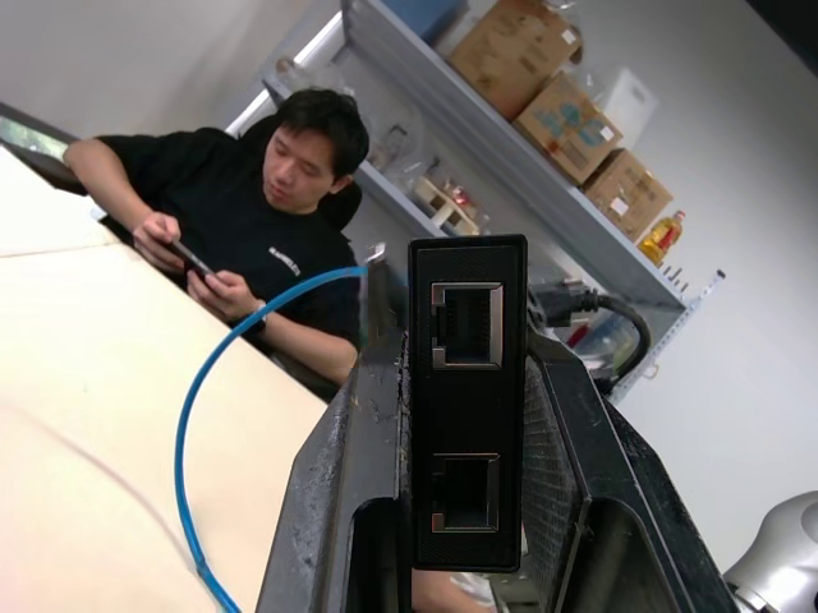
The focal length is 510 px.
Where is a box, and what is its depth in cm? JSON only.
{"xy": [465, 396], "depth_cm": 8.7}
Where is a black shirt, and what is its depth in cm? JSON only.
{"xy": [243, 229], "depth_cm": 98.3}
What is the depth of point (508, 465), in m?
0.086
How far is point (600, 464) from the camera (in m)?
0.062
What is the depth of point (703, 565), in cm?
5.5
